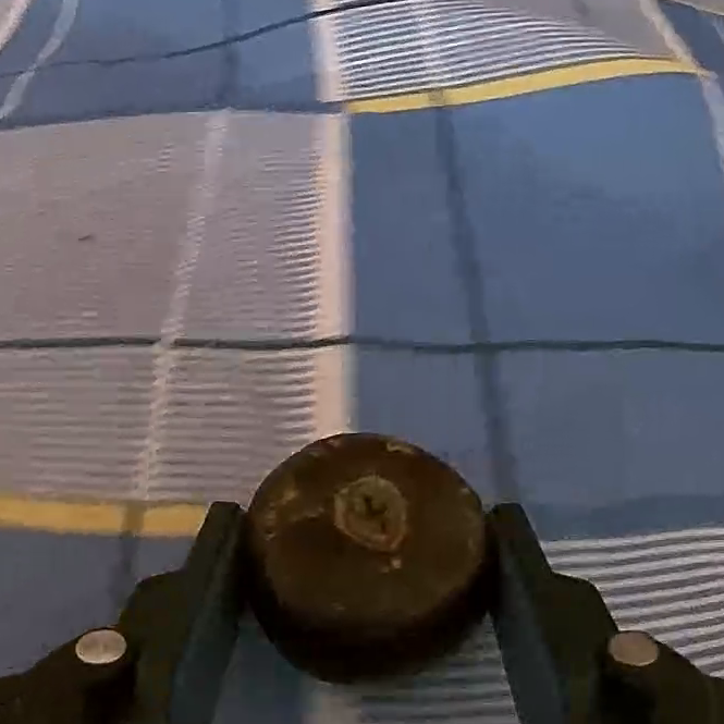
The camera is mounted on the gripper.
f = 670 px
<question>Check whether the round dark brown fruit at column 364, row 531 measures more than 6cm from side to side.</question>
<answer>No</answer>
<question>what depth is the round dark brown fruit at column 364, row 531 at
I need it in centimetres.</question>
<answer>9.8cm</answer>
